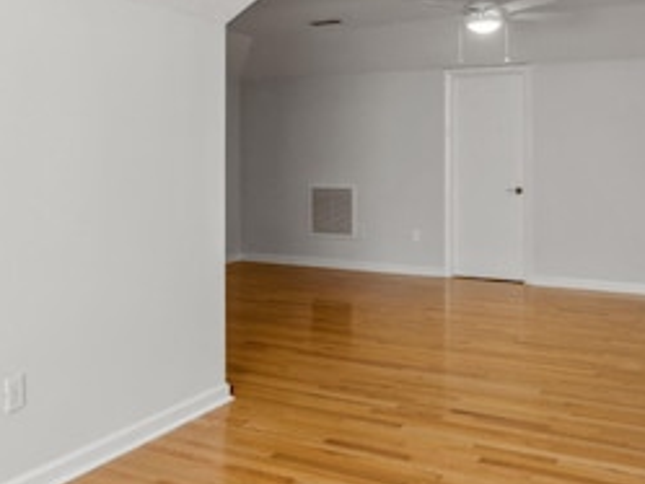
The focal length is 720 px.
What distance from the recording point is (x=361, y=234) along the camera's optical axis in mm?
8012

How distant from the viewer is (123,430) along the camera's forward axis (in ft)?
10.6

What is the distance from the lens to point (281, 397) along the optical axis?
3929mm

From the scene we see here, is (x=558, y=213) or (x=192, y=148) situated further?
(x=558, y=213)

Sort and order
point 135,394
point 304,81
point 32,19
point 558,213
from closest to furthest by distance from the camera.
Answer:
point 32,19 → point 135,394 → point 558,213 → point 304,81

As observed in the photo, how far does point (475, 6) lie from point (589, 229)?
295cm

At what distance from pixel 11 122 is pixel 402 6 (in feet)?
11.3

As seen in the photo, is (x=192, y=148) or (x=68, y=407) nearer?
(x=68, y=407)

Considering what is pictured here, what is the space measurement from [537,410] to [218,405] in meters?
1.60

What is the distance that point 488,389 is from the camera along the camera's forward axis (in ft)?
13.2

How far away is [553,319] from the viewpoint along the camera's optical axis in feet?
18.4

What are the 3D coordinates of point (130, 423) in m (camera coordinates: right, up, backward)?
(-0.84, -0.78, -3.30)

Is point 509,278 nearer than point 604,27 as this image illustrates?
No

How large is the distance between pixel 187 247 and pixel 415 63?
4333mm

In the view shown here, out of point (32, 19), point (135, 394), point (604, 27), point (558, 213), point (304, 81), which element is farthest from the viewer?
point (304, 81)

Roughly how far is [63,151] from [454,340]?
311 cm

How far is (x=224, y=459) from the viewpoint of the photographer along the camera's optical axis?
3.16 metres

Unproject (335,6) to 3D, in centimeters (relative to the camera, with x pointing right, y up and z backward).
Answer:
(10, 177, -524)

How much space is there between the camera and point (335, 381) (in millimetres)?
4175

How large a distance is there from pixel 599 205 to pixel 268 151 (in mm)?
3766

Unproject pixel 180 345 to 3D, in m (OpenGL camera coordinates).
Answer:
(-0.68, -0.48, -3.56)

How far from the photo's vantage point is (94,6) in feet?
9.53

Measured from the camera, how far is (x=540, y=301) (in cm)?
626
